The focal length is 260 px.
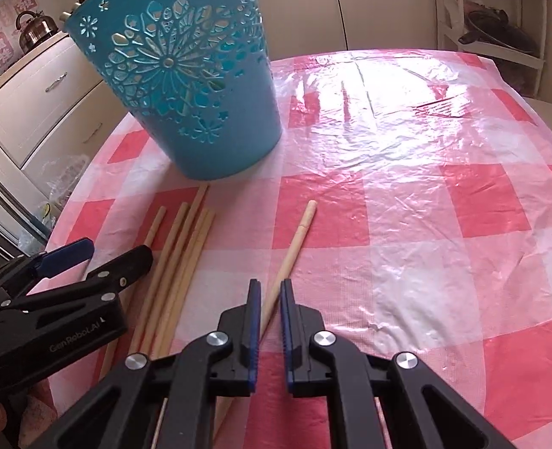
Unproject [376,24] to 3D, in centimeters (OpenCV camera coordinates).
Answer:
(37.5, -73.8, 71.3)

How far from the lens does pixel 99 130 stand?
101.1cm

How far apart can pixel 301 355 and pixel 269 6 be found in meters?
1.10

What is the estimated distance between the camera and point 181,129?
0.15 m

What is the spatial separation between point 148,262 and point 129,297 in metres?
0.03

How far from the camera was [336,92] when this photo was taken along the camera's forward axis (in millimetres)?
226

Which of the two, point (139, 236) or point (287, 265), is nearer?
point (287, 265)

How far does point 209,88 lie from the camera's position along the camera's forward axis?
0.13 m

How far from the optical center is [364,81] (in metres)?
0.23

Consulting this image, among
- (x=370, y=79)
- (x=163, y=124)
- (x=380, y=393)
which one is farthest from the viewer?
(x=370, y=79)

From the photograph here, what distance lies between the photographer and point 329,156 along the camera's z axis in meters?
0.18

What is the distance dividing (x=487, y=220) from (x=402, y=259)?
63 mm

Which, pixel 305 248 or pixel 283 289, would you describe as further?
pixel 305 248

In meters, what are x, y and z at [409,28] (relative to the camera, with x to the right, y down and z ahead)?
(0.501, -0.727, 0.677)

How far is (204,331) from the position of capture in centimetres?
12.8

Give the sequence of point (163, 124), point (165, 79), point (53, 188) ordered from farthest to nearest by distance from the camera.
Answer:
point (53, 188) > point (163, 124) > point (165, 79)

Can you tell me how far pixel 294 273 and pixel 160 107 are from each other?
0.12 m

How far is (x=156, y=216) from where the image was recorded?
184 millimetres

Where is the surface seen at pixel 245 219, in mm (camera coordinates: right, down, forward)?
(-19, -3, 166)

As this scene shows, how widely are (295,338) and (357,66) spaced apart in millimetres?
288

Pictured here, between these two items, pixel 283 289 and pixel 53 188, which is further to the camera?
pixel 53 188

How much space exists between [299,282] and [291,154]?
0.10 meters

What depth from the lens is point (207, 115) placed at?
14.7 centimetres
